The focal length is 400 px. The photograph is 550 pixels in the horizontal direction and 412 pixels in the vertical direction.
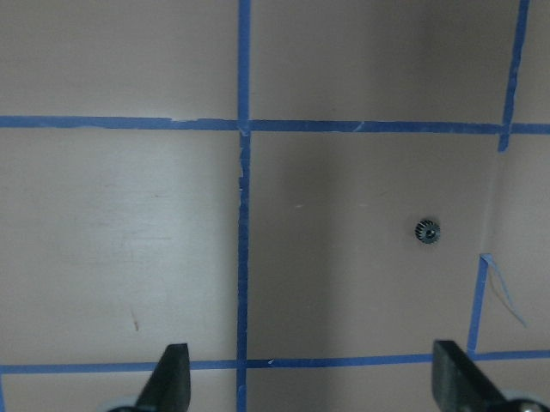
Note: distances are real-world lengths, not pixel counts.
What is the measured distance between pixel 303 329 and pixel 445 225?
0.17m

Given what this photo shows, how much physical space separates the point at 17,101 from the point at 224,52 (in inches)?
7.15

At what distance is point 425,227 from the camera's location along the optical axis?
0.38 m

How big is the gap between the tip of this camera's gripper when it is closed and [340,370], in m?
0.29

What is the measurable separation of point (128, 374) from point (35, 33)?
1.070 ft

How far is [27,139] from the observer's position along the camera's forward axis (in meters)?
0.35

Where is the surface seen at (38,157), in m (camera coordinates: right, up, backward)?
(-0.210, 0.044, -0.350)

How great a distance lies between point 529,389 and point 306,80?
0.42 m

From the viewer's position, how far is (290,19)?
1.114 ft

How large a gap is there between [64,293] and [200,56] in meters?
0.26

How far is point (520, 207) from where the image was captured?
0.39 meters

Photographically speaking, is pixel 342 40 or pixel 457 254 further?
pixel 457 254

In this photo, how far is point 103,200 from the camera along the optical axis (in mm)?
363

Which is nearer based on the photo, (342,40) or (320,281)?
(342,40)

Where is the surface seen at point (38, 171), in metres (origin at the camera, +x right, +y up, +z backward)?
(-0.212, 0.032, -0.353)

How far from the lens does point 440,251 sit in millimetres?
397

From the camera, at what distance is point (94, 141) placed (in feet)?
1.15

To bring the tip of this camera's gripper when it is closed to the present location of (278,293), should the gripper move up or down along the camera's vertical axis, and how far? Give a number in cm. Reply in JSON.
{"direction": "down", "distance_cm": 2.8}

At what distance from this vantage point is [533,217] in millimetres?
395

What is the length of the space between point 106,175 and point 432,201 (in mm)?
305

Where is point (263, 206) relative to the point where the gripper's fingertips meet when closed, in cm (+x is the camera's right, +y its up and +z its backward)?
(-2.6, 5.9, -21.4)

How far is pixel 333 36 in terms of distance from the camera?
34.5cm

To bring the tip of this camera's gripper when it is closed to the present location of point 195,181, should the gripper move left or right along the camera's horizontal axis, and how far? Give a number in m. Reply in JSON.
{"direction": "left", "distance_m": 0.087}

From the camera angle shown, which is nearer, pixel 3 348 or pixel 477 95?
pixel 477 95

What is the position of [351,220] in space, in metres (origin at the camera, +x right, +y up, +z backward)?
(0.072, -0.012, -0.383)
